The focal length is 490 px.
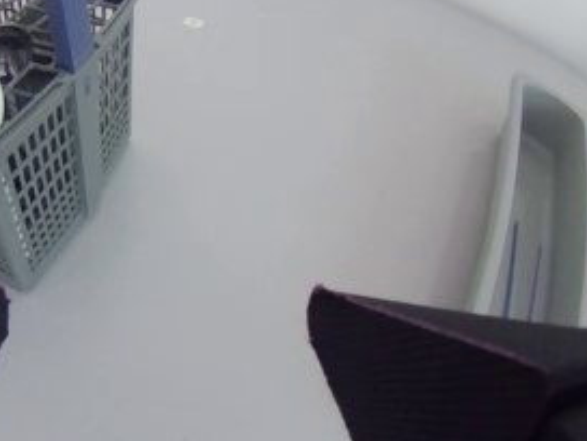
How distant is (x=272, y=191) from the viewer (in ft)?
1.118

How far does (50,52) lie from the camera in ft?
0.661

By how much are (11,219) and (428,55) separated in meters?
0.454

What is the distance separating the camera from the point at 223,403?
24.8 cm

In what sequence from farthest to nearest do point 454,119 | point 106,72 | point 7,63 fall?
point 454,119 → point 106,72 → point 7,63

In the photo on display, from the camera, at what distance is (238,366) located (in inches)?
10.33

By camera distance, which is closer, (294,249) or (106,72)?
(106,72)

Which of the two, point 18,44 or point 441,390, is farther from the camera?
point 18,44

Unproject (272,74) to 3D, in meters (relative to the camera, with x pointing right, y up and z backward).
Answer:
(-0.015, 0.128, -0.421)

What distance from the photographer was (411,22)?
1.798ft

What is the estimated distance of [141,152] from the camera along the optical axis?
13.09 inches

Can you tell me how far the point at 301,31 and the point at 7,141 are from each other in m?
0.364

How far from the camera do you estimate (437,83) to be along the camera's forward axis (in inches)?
18.84

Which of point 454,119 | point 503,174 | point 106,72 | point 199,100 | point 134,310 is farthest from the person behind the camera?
point 454,119

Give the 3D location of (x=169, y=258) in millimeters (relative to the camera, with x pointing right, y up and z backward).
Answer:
(-74, -23, -290)

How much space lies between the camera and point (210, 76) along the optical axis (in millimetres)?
399

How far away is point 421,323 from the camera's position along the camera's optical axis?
7.2 cm

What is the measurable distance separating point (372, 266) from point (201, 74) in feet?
0.702

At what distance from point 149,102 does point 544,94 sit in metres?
0.363

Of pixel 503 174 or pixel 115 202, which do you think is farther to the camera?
pixel 503 174

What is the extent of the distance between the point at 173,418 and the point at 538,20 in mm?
674

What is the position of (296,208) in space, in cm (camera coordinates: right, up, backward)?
(0.2, 0.8, -33.8)

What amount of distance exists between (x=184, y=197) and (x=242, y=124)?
0.288 feet
